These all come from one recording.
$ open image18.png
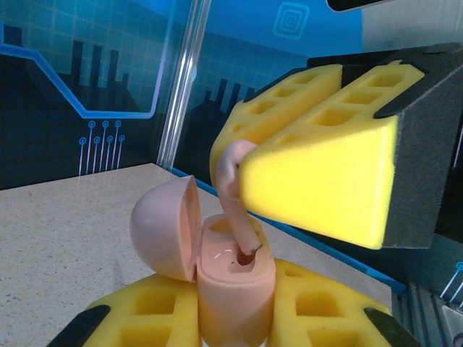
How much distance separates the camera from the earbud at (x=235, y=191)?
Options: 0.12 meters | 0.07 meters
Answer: 0.07 meters
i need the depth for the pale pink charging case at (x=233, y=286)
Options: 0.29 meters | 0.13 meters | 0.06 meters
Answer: 0.06 meters
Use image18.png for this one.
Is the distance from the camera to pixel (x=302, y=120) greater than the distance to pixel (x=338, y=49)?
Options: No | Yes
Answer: No
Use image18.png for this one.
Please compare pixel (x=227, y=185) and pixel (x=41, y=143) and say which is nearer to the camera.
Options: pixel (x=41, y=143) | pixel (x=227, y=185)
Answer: pixel (x=227, y=185)
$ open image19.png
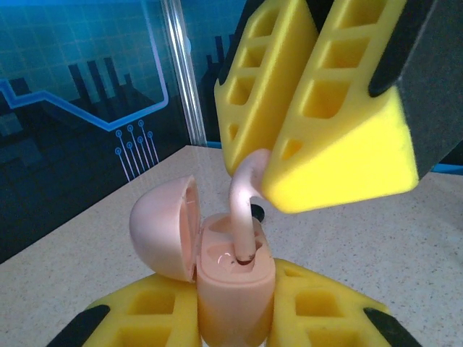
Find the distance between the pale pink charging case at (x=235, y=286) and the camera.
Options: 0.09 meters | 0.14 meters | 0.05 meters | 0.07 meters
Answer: 0.07 meters
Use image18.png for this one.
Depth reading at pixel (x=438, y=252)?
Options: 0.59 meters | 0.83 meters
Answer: 0.59 meters
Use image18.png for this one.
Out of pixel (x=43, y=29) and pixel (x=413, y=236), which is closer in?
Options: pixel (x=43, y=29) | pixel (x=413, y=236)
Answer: pixel (x=413, y=236)
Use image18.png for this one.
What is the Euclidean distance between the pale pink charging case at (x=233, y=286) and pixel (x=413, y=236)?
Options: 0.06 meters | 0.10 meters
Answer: 0.06 meters
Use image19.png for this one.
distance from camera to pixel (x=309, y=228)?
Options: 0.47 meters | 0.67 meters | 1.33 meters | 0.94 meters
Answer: 0.47 meters
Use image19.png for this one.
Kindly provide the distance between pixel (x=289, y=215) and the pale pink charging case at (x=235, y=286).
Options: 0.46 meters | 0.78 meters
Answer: 0.46 meters
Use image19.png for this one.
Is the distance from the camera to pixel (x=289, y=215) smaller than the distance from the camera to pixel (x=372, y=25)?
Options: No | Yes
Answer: No
